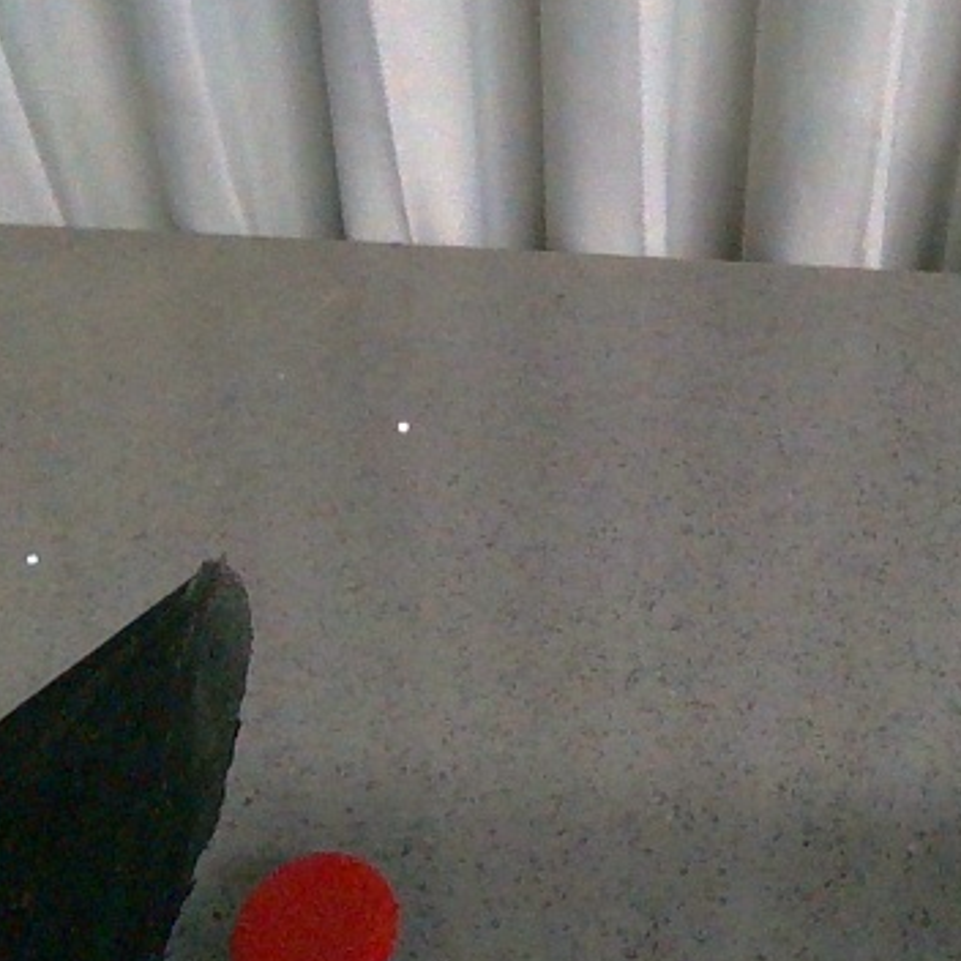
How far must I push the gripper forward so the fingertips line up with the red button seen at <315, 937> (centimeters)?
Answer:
approximately 7 centimeters
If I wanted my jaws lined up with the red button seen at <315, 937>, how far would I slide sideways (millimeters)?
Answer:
left by 68 millimeters
